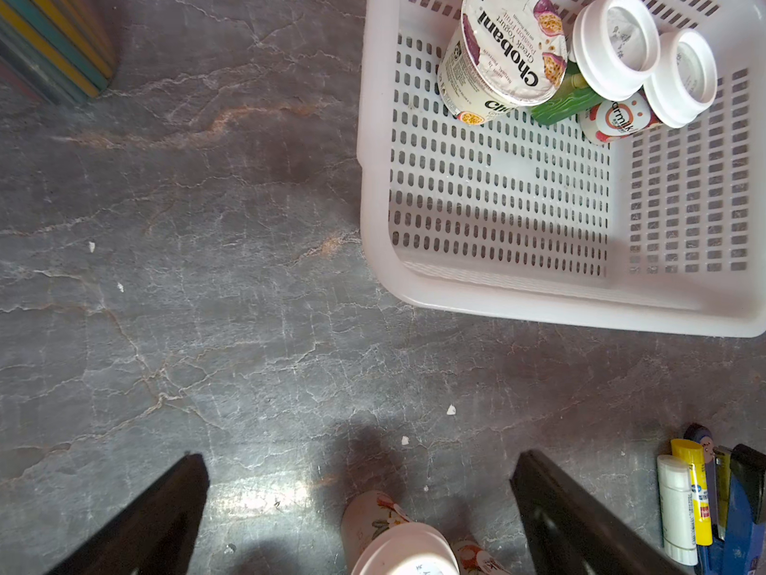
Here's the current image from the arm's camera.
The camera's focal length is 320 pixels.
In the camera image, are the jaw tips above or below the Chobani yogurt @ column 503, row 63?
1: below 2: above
1
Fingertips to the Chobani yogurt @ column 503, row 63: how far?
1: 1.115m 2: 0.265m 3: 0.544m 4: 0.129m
2
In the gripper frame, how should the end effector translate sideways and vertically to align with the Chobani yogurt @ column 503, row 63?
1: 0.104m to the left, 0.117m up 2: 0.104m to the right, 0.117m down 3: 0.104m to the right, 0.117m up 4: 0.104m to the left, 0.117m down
3
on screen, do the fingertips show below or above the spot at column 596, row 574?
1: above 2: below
1
